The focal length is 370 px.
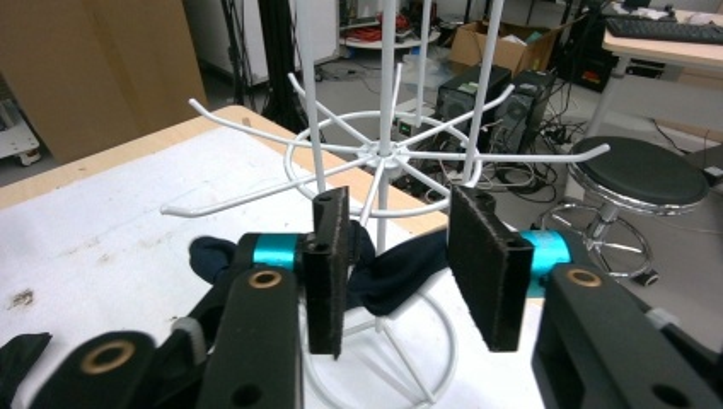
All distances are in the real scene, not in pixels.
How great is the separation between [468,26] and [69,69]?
7.196ft

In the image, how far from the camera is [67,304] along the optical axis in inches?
13.99

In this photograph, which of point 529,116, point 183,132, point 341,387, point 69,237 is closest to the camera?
point 341,387

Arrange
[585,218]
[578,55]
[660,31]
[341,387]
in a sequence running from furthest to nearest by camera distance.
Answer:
[578,55]
[585,218]
[660,31]
[341,387]

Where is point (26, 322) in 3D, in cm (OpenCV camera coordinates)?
(-30.9, 11.0, 34.0)

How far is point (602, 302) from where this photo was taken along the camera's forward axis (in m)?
0.060

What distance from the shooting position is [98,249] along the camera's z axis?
1.349ft

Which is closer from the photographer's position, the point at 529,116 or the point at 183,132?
the point at 183,132

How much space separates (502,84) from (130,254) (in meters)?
1.560

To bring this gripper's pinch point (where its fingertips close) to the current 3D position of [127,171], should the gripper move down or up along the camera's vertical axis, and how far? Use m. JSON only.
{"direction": "up", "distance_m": 0.053}

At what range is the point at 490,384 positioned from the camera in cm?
30.3

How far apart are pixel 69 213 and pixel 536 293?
550 millimetres

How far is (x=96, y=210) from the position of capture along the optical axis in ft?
1.512

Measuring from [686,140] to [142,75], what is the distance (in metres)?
2.755

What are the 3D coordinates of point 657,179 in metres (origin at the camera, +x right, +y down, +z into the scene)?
(0.728, -0.059, 0.906)

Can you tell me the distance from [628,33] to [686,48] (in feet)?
0.488

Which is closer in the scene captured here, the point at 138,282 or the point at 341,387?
the point at 341,387

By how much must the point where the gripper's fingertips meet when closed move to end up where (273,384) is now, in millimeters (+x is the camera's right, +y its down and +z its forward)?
(-20, 16, -66)

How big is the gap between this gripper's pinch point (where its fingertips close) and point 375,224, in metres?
0.339

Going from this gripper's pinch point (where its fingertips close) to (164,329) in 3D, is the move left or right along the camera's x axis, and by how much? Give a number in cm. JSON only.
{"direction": "left", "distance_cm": 18.9}

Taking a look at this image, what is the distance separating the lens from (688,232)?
54.32 inches

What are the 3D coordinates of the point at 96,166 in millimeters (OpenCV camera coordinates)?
(-407, -58, 564)

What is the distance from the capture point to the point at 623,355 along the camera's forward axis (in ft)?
0.165

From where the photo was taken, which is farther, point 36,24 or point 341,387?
point 36,24

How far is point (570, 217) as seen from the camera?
1.365 m

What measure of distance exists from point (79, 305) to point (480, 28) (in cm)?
266.6

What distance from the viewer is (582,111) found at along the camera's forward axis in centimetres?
215.9
